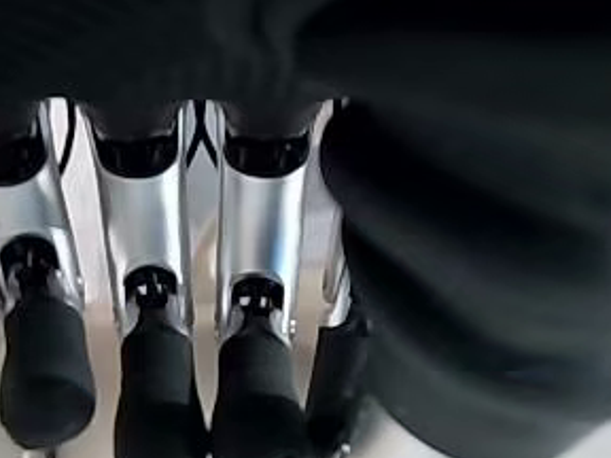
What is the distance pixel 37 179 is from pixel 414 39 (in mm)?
73

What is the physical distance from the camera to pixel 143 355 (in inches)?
5.33

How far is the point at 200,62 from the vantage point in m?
0.08

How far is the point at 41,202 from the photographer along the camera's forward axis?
4.51 inches

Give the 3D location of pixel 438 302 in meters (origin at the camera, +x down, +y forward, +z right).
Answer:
(0.008, 0.072, 0.014)

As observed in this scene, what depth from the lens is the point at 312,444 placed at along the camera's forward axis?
124 mm

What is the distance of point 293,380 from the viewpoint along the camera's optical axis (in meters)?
0.14

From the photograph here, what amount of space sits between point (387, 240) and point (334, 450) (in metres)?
0.06

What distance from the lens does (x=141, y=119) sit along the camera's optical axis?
105 mm

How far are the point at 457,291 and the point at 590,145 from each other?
0.02 meters

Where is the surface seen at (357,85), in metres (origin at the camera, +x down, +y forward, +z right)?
(-0.013, 0.069, 0.004)

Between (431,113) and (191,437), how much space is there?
0.09m

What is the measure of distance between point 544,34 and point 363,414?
0.06 m

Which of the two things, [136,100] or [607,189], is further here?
[136,100]

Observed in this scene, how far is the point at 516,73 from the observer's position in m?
0.06

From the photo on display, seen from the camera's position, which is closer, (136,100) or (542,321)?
(542,321)

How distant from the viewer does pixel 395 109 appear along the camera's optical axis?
6.8 centimetres

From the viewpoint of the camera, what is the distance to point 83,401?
0.367 feet

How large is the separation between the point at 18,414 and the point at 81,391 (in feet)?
0.04

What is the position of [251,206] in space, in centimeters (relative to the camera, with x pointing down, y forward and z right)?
(-0.4, 12.4, -1.0)
